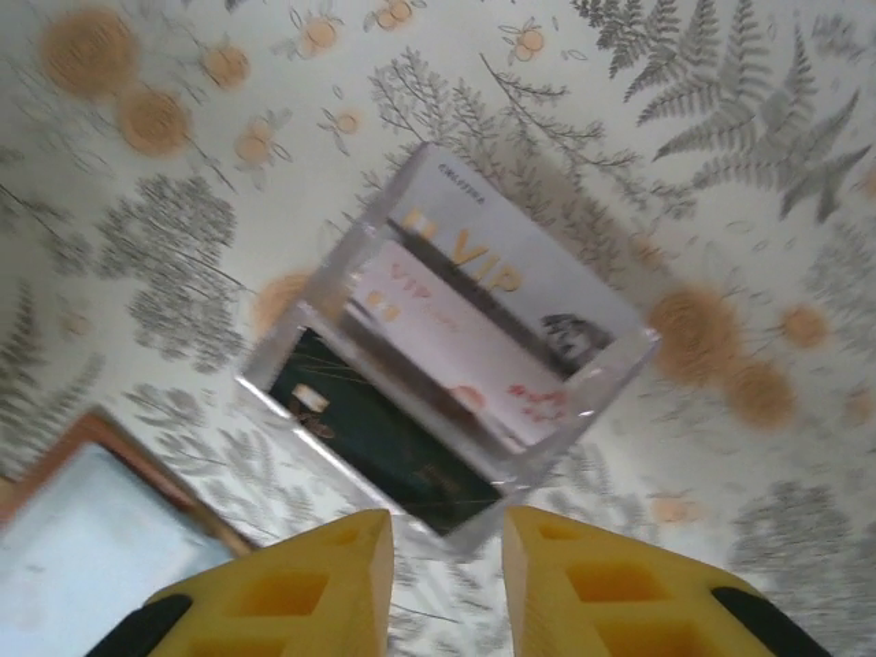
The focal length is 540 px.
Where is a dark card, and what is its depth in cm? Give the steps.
Pixel: (333, 400)
Endpoints: (287, 360), (469, 517)
Size in the image = sqrt((469 - 287)**2 + (517 - 360)**2) = 240 px
True size ~ 8.8 cm
Depth = focal length * true size / size in the image = 540 * 8.8 / 240 = 19.8 cm
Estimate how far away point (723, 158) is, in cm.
24.9
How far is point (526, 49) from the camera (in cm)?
24.4
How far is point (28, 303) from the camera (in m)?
0.217
